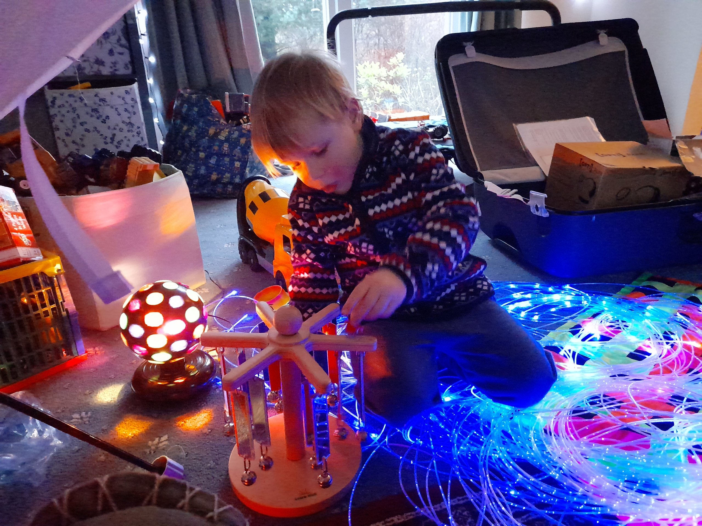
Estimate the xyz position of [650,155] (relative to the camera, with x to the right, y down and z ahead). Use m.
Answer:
(0.70, -0.25, 1.18)

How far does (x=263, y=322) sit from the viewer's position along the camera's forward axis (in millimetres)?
686

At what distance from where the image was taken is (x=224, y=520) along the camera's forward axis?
21.0 inches

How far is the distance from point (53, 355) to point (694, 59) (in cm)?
200

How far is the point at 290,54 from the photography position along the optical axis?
0.65 m

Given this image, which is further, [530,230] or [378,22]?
[378,22]

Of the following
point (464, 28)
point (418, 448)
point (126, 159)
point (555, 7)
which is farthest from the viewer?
point (464, 28)

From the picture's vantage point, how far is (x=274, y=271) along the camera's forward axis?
47.2 inches

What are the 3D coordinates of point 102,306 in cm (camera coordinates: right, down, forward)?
(-53, 9, 107)

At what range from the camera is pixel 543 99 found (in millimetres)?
1486

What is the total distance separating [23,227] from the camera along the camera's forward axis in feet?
2.93

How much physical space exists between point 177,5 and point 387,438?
2.17 metres

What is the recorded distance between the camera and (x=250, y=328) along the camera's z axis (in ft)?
3.52

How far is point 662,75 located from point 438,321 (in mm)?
1613

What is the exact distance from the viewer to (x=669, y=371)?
34.9 inches

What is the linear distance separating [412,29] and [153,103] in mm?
1555

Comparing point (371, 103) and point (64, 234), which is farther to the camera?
point (371, 103)

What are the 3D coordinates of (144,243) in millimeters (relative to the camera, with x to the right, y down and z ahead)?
(-452, -43, 1103)

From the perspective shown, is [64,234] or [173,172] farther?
[173,172]

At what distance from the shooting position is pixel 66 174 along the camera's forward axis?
1044 millimetres

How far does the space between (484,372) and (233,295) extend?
0.66 metres

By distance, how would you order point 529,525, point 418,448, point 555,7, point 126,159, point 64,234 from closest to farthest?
1. point 64,234
2. point 529,525
3. point 418,448
4. point 126,159
5. point 555,7

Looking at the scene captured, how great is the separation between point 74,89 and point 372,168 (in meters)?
1.63
